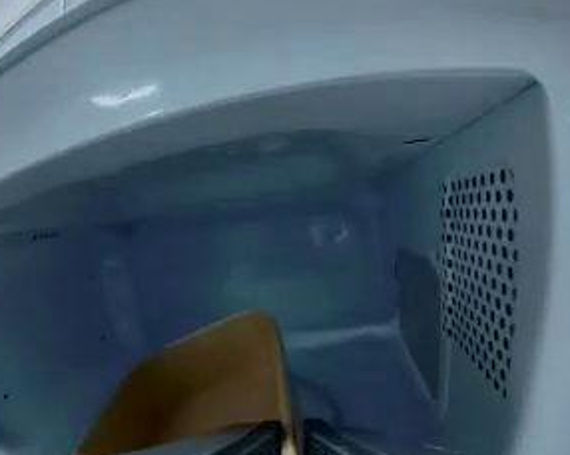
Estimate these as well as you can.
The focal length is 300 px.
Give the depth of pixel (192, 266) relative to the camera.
0.326 meters

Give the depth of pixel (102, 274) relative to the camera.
0.298 meters

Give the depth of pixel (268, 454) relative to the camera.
0.083 meters

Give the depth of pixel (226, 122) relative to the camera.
0.073 meters

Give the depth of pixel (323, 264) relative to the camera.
0.302 meters

